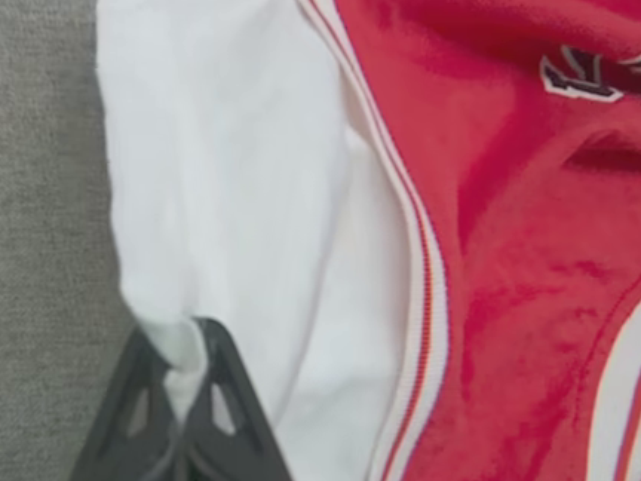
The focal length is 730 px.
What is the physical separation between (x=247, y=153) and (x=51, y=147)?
57 millimetres

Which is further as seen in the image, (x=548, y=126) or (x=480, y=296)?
(x=548, y=126)

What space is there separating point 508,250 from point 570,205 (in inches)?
1.15

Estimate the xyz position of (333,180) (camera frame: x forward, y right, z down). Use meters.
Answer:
(0.157, 0.002, -0.013)

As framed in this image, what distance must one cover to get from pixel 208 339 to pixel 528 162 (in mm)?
161

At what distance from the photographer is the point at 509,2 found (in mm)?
229

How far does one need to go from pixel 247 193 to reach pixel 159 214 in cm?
2.4

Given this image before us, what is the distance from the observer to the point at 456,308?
195 millimetres

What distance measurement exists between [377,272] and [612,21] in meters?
0.12

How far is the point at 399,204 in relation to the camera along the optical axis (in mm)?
177

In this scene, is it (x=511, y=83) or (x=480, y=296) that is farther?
(x=511, y=83)

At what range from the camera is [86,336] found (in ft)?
0.55

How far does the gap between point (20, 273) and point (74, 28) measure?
68mm

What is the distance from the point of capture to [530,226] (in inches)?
9.09

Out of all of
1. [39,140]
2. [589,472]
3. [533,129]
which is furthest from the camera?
[533,129]

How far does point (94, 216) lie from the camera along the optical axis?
17.4 cm

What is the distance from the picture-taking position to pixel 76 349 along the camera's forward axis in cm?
16.4

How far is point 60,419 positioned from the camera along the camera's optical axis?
159 mm

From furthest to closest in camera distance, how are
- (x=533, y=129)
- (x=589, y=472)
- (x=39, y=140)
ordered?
(x=533, y=129) > (x=589, y=472) > (x=39, y=140)

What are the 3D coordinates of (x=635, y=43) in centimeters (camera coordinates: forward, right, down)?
(24.1, 9.1, -5.8)

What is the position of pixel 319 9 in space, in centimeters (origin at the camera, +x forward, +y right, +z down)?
(18.9, -0.1, -5.7)

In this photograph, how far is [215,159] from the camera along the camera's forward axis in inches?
5.68
